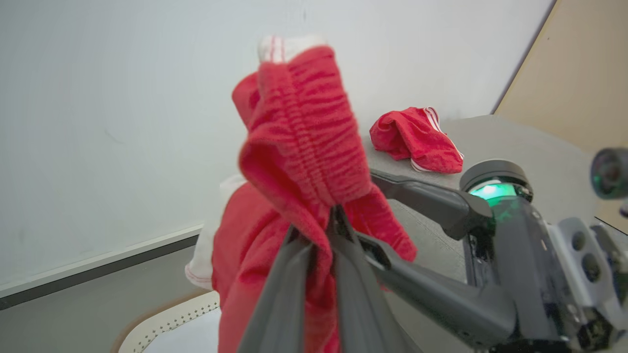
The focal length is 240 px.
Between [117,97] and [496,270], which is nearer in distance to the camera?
[496,270]

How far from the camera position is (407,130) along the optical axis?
52.3 cm

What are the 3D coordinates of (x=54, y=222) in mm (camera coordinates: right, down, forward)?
(-534, 73, 464)

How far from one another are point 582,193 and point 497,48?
898mm

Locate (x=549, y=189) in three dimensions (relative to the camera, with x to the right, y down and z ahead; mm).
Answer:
(548, 6, 538)

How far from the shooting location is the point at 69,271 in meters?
0.529

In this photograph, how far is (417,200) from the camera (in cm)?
13.7

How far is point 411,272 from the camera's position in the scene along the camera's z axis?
99mm

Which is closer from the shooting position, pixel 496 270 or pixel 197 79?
pixel 496 270

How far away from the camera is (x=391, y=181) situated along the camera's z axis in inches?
5.36

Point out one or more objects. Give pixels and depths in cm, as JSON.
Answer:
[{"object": "basket", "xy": [167, 321], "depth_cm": 41.5}, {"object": "beige panel", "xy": [579, 74], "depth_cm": 90.9}, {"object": "grey seat", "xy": [520, 141], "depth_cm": 75.5}]

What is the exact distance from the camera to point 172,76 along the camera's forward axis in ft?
1.487

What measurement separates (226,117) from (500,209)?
0.556m

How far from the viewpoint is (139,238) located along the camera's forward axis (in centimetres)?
59.8

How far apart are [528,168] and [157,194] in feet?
3.064

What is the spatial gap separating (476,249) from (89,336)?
2.460ft

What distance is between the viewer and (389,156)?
1.940 ft

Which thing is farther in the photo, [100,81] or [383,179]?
[100,81]
